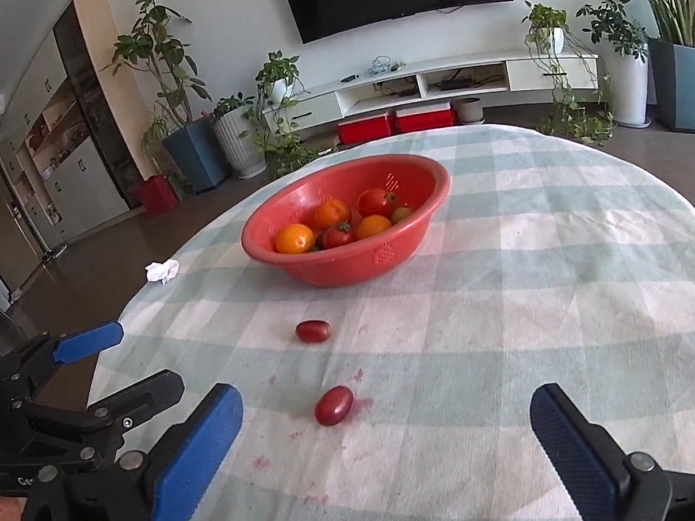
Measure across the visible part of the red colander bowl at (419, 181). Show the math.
True span ~ 16.8 cm
Edge pixels: (250, 256), (448, 190)
Span in pixels = sqrt((448 - 250)**2 + (256 - 190)**2) = 209 px
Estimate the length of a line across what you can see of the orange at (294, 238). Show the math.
True span ~ 3.7 cm
Edge pixels: (275, 238), (314, 238)
Span in pixels = 314 - 275 = 39 px
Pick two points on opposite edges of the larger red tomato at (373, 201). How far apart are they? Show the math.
True span ~ 3.8 cm
Edge pixels: (357, 201), (396, 203)
Span in pixels = sqrt((396 - 357)**2 + (203 - 201)**2) = 39 px
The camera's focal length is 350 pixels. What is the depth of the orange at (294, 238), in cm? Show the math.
Depth = focal length * true span / span in pixels = 350 * 3.7 / 39 = 33.2 cm
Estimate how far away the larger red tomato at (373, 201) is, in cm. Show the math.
Depth = focal length * true span / span in pixels = 350 * 3.8 / 39 = 34.1 cm
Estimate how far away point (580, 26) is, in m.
1.39
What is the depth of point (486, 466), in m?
0.16
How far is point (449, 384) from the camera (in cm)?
20.8
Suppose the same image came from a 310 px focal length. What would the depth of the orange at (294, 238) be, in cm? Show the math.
Depth = focal length * true span / span in pixels = 310 * 3.7 / 39 = 29.4 cm
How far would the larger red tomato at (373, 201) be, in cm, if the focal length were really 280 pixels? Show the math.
Depth = focal length * true span / span in pixels = 280 * 3.8 / 39 = 27.3 cm
